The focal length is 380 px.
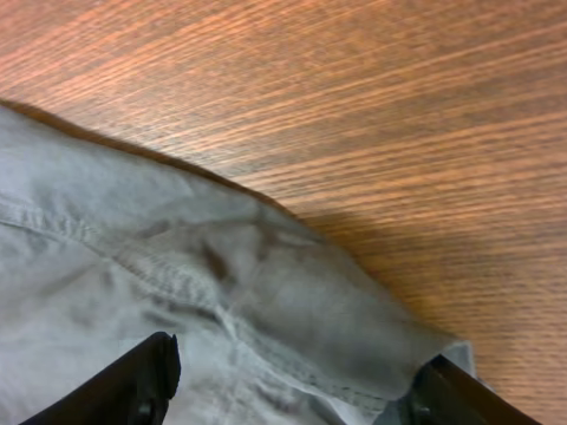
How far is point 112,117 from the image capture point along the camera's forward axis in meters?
0.176

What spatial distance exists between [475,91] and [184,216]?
0.116 meters

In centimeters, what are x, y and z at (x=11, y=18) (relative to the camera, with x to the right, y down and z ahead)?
(-14.2, -10.2, 19.8)

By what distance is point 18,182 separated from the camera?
18.8cm

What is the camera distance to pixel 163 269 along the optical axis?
160 mm

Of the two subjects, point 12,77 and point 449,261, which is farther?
point 12,77

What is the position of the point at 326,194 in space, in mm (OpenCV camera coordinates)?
(16, -7, 141)

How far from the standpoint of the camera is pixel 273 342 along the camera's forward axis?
0.138m

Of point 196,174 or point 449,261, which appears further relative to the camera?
point 196,174

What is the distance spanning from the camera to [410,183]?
131mm

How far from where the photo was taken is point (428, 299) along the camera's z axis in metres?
0.130

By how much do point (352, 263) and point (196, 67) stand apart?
0.334ft

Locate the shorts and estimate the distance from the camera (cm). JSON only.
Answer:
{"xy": [147, 295], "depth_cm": 16.4}

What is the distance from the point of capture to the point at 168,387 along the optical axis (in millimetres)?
92

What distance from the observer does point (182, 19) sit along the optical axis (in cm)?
16.1

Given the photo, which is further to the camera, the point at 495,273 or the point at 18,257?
the point at 18,257

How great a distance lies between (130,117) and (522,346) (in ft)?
0.578

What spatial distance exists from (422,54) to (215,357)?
13.7cm
